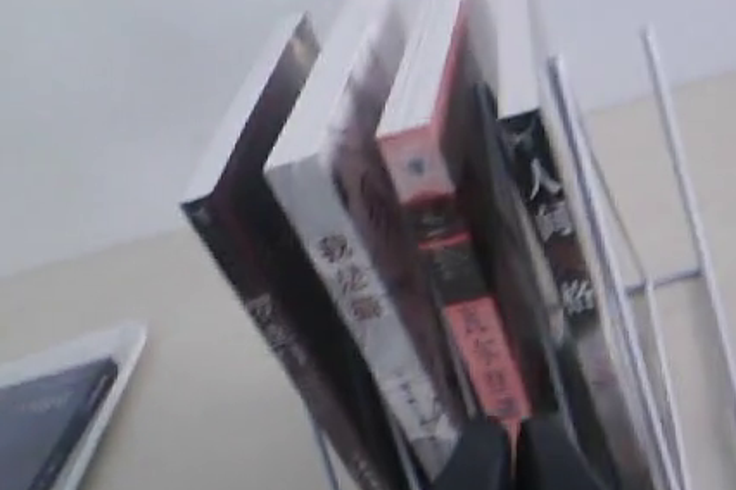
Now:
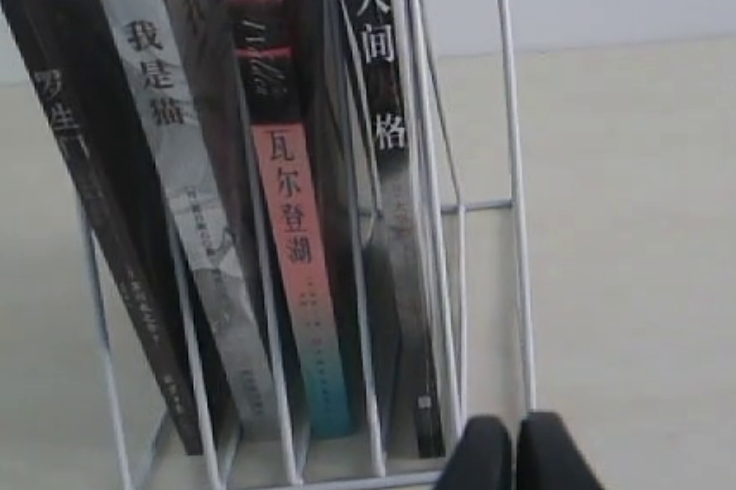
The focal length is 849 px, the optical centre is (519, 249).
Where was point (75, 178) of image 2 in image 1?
[295, 381]
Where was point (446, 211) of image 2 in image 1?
[633, 294]
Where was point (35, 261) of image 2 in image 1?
[264, 408]
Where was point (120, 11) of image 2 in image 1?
[311, 232]
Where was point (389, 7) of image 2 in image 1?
[559, 184]
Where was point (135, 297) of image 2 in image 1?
[364, 475]
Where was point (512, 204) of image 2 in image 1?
[700, 273]
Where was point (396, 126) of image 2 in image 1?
[583, 290]
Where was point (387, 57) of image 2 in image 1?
[564, 231]
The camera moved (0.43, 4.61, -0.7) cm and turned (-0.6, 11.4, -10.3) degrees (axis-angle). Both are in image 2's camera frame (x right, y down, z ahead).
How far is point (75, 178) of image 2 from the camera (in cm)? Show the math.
Match in image 1: (295, 381)
Lens distortion: small
Corrected for the turn = (295, 381) rotated by (0.6, -11.4, 10.3) degrees = (81, 321)
Disparity in y = 321 - 178 = 143 px
Pixels from centre = 321 - 249 = 72 px
Depth = (focal length * move down - pixels from centre * move ahead) / disparity = (849 * 4.61 - 72 * (-0.7)) / 143 = (3913.89 - (-50.4)) / 143 = 3964.29 / 143 = 27.7 cm
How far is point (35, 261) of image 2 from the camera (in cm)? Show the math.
Match in image 1: (264, 408)
Lens distortion: small
Corrected for the turn = (264, 408) rotated by (0.6, -11.4, 10.3) degrees = (40, 344)
Disparity in y = 344 - 261 = 83 px
Pixels from centre = 344 - 249 = 95 px
Depth = (focal length * move down - pixels from centre * move ahead) / disparity = (849 * 4.61 - 95 * (-0.7)) / 83 = (3913.89 - (-66.5)) / 83 = 3980.39 / 83 = 48.0 cm
